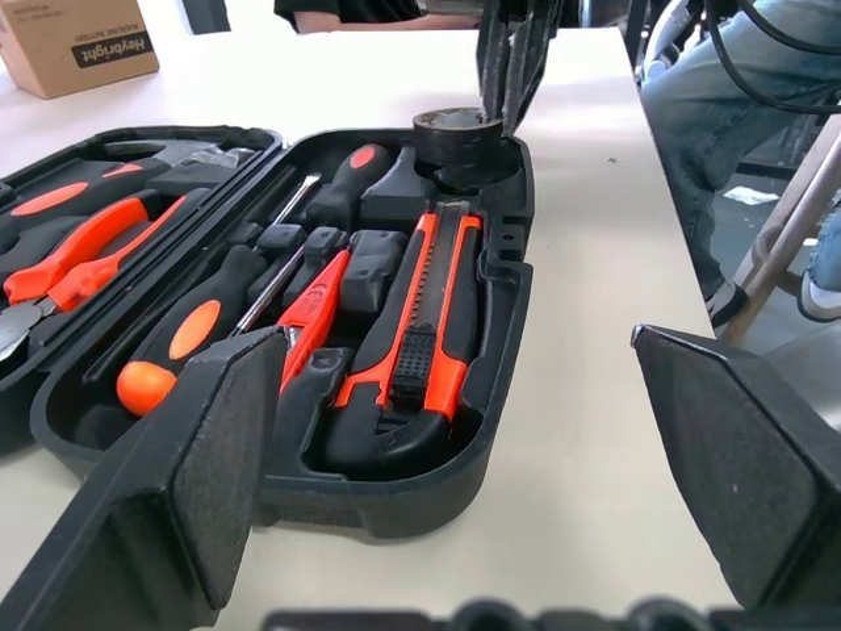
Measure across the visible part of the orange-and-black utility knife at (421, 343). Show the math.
Real span ≈ 3.6 cm
Edges: (370, 329), (472, 357)
Span in pixels = sqrt((472 - 370)^2 + (357 - 329)^2) = 106 px
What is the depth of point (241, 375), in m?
0.079
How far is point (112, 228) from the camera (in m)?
0.245
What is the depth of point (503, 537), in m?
0.138
